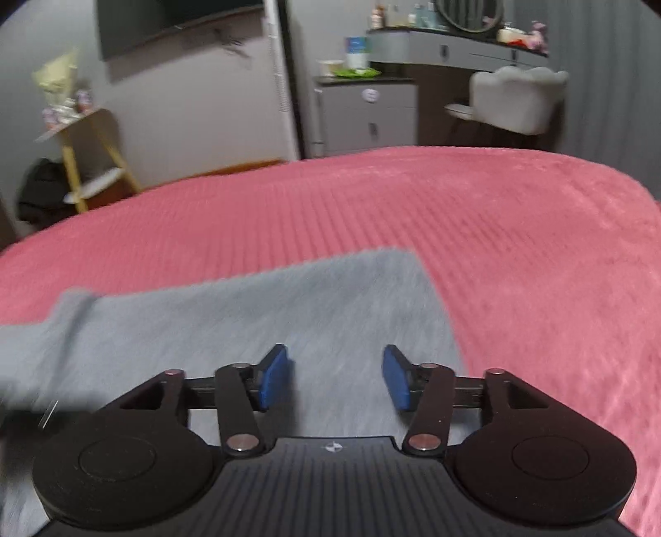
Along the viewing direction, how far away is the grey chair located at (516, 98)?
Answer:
97.3 centimeters
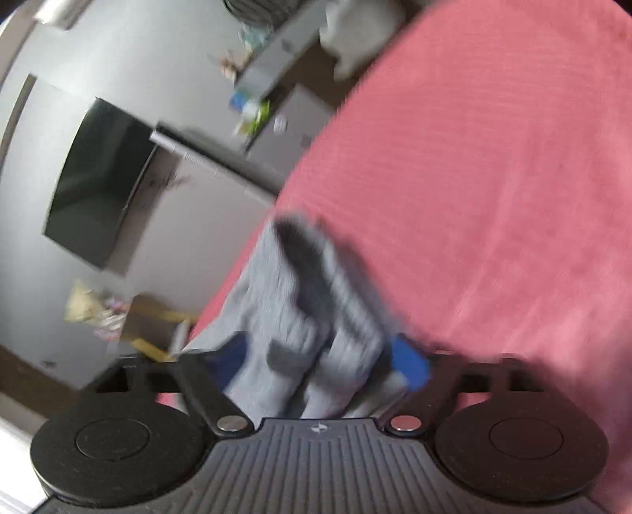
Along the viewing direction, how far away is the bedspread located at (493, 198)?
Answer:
17.5 centimeters
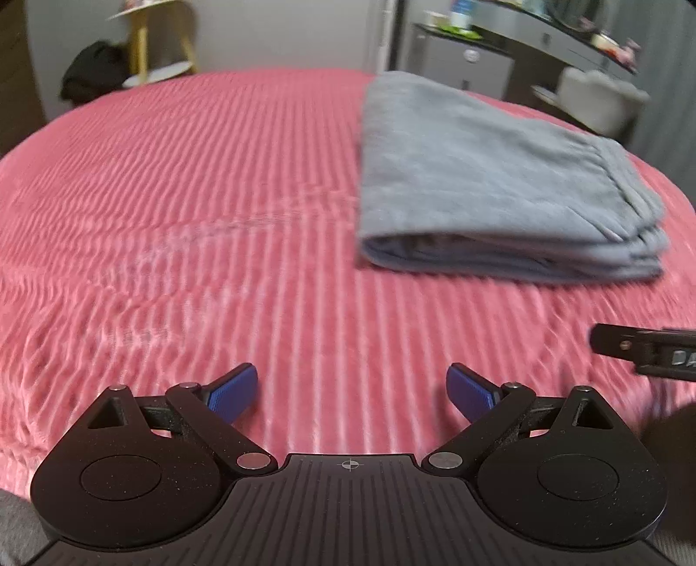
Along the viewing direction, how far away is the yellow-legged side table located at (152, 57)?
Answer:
128.4 centimeters
